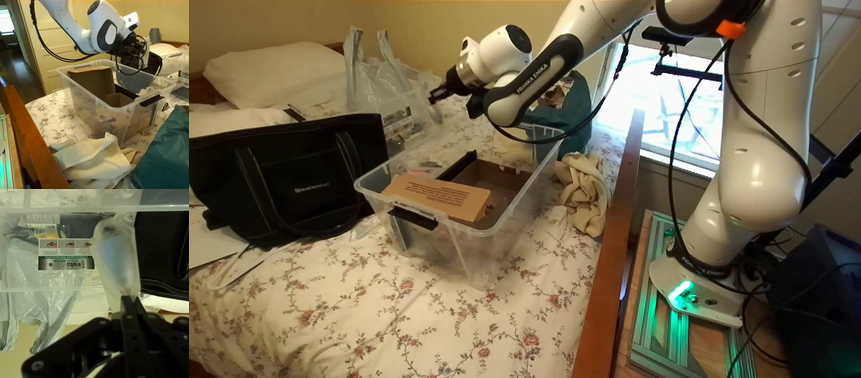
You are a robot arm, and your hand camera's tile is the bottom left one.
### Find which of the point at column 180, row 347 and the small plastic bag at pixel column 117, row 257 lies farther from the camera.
the small plastic bag at pixel column 117, row 257

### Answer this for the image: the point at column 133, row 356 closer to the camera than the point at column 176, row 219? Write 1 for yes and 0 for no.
1

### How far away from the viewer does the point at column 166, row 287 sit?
391 millimetres

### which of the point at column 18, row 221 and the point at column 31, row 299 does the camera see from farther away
the point at column 31, row 299

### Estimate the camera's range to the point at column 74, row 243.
537 millimetres

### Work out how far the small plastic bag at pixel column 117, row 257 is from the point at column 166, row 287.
256 millimetres

